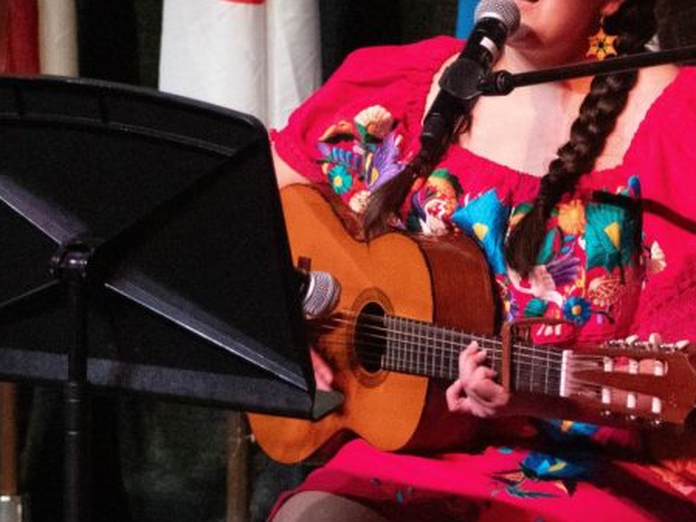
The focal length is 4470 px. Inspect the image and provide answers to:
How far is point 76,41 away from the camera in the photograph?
9193 millimetres

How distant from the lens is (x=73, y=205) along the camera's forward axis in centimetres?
421

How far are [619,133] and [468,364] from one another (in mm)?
772

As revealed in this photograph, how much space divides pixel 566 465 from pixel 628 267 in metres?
0.30

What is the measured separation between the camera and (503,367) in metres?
4.65

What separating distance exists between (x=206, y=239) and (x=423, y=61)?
64.2 inches

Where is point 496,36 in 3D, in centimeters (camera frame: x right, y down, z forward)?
(16, -25, 491)

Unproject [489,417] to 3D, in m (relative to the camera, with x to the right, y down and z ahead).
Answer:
(0.15, 0.17, 4.91)

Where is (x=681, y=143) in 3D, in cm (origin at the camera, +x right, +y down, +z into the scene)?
(39, -14, 528)

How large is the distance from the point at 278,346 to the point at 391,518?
0.84 meters

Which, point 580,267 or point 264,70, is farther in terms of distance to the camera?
point 264,70

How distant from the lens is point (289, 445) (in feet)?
17.3

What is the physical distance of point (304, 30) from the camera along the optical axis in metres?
8.34

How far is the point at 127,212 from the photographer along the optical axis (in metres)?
4.17

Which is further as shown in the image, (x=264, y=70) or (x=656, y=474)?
(x=264, y=70)

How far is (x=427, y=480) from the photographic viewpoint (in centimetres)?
494

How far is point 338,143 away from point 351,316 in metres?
0.64

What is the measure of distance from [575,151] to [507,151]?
146mm

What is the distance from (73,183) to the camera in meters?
4.20

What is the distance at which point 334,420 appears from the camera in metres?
5.13
